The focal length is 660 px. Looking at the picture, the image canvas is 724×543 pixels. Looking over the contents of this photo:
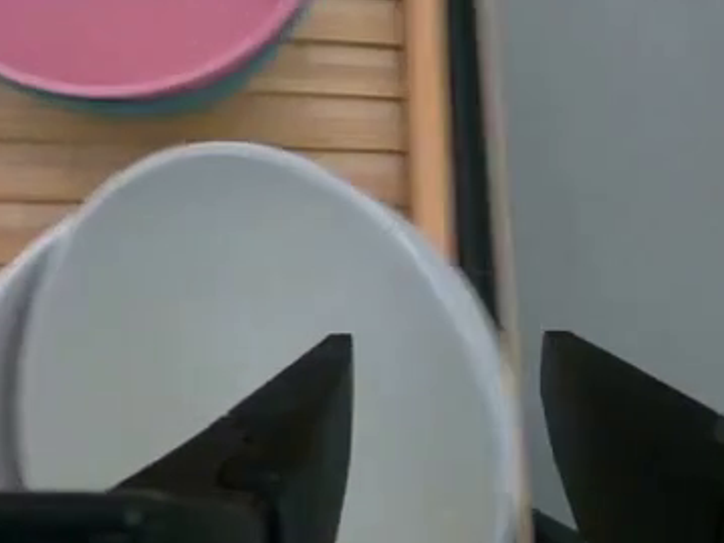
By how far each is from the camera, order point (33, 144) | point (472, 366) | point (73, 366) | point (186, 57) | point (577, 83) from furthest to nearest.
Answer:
point (577, 83) → point (33, 144) → point (186, 57) → point (73, 366) → point (472, 366)

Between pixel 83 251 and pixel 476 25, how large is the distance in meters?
0.22

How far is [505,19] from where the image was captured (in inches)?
49.12

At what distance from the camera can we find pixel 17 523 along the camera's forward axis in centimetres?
3.6

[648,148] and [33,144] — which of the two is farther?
[648,148]

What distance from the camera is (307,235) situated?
194 millimetres

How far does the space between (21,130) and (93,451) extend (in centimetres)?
15.4

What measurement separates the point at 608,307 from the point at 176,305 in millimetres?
1141

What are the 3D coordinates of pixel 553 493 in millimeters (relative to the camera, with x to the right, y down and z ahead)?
(337, 388, 1141)

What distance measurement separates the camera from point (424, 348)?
18.8cm

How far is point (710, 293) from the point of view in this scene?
4.149ft

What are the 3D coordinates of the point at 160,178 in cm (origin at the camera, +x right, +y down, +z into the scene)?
(-5.6, -2.6, 18.1)

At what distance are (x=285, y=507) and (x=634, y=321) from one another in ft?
4.21

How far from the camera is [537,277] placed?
3.950ft

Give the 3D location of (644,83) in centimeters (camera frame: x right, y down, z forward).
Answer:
(57.6, -38.3, 128.8)

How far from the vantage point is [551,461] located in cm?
114.7

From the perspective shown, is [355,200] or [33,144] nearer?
[355,200]

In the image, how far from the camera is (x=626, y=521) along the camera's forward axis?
7.6 cm

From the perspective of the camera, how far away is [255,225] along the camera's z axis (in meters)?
0.20

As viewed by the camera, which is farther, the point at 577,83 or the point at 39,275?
the point at 577,83

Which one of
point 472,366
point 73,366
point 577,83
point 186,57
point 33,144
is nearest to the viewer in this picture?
point 472,366

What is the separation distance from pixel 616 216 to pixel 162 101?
1168 mm

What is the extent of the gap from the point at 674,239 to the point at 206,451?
53.47 inches
